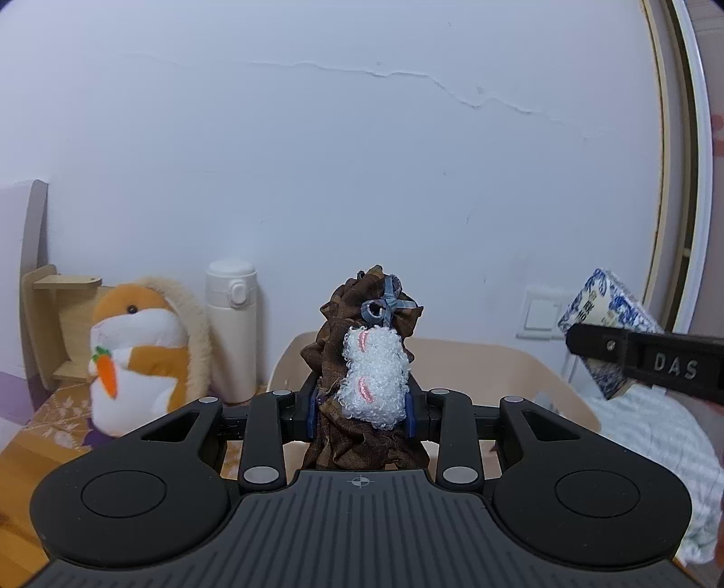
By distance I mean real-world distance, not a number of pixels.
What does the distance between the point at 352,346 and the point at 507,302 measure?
1.513ft

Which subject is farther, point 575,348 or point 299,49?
point 299,49

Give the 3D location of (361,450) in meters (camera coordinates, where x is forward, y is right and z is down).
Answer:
(0.108, 0.000, 0.053)

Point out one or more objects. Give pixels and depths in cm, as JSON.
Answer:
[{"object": "white flask", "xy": [231, 335], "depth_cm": 38.1}, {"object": "beige tub", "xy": [498, 367], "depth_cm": 40.4}, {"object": "carrot", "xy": [108, 376], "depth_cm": 25.1}, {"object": "brown frilly scrunchie", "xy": [362, 434], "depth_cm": 10.8}]

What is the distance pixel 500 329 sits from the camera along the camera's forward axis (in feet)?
1.730

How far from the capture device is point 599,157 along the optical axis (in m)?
0.471

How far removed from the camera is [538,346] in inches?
21.77

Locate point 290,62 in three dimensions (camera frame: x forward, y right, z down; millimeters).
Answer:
(361, -92, -307)

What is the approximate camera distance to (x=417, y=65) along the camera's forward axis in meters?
0.387

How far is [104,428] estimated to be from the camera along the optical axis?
0.258m

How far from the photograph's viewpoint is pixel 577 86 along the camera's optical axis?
1.395ft

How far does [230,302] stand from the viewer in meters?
0.368

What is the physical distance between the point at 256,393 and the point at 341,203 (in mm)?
285

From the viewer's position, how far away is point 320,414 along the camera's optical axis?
0.112m

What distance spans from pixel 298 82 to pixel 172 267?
0.299m

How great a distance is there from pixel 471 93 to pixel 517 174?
0.142 meters

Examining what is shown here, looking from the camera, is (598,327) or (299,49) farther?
(299,49)

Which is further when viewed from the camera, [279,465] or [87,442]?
[87,442]
